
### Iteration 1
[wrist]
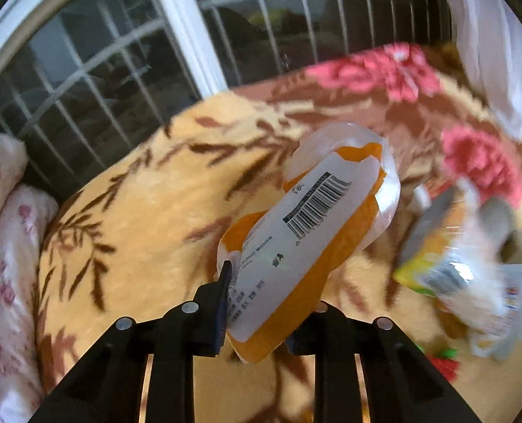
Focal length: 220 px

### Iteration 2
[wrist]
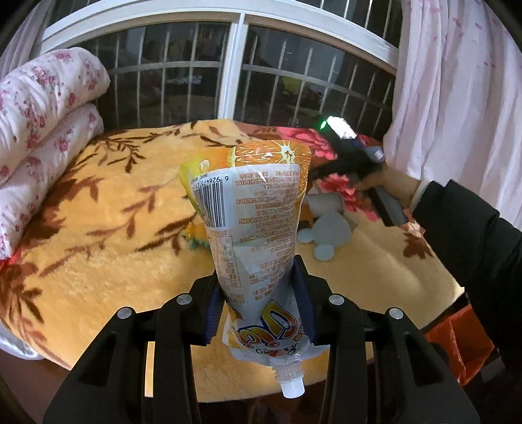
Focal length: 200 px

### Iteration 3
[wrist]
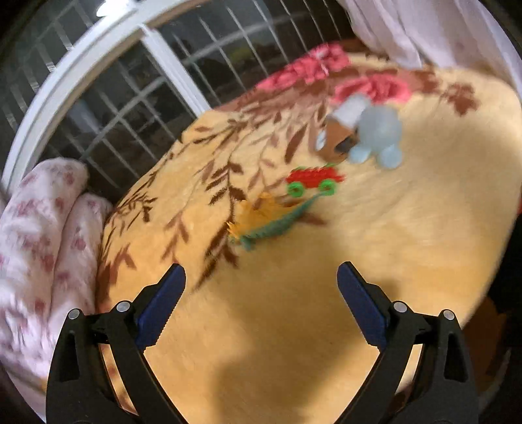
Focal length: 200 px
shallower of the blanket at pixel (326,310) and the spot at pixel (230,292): the blanket at pixel (326,310)
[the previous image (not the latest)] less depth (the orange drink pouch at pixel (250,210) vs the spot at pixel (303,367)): the orange drink pouch at pixel (250,210)
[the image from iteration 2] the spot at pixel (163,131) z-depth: 55.8 centimeters
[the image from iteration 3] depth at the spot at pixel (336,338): 11.4 centimeters
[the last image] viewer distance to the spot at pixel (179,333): 17.0 centimeters
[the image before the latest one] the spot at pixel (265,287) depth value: 9.2 centimeters
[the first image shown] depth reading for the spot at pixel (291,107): 32.4 centimeters
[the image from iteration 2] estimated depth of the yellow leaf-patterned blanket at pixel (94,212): 27.7 centimeters
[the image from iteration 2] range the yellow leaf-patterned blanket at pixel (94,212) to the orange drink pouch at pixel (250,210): 35.0 centimeters
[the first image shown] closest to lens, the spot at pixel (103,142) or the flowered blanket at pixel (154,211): the flowered blanket at pixel (154,211)
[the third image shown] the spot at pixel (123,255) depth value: 32.0 centimeters
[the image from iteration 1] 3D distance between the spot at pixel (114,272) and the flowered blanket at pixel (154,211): 9.3 centimeters
